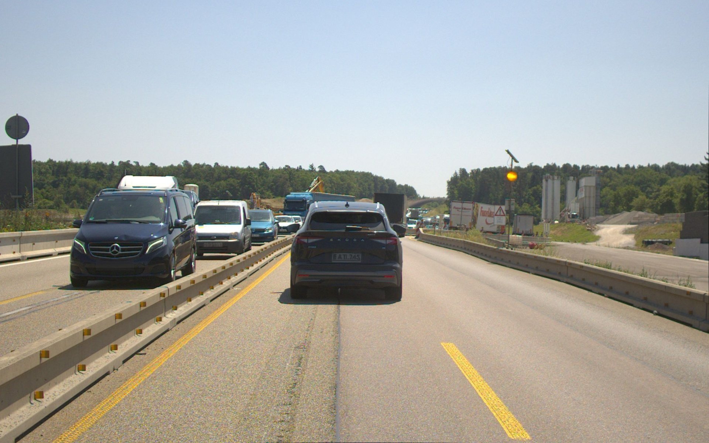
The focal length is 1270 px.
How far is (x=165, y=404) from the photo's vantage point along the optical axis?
31.5 ft

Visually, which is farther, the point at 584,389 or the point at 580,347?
the point at 580,347

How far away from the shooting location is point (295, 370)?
38.5ft

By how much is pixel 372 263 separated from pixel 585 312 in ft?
11.8

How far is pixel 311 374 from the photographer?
11.3 metres

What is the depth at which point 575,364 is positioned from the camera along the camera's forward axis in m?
12.7

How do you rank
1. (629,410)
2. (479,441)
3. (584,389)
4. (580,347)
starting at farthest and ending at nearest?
(580,347)
(584,389)
(629,410)
(479,441)

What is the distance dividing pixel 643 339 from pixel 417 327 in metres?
2.83

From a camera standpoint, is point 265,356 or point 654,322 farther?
point 654,322

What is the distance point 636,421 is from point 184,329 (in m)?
7.56

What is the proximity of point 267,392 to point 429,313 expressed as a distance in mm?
8286

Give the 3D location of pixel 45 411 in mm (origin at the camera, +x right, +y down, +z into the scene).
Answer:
(-2073, 1306, 8572)

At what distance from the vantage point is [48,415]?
28.0ft

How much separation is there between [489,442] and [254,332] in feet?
23.6

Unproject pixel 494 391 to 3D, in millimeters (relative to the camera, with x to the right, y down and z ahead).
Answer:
(1189, 1448, 10563)

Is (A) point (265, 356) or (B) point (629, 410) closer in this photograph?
(B) point (629, 410)

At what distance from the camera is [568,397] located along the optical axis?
10.5 metres

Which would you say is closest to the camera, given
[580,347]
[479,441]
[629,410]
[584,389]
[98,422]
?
[479,441]

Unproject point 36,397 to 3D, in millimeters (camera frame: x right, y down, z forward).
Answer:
(-2134, 1210, 8558)

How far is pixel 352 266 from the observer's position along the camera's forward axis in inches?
753

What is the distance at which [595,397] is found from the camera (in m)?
10.4

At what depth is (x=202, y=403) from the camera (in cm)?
976

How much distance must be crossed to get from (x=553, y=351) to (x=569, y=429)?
4.99 m
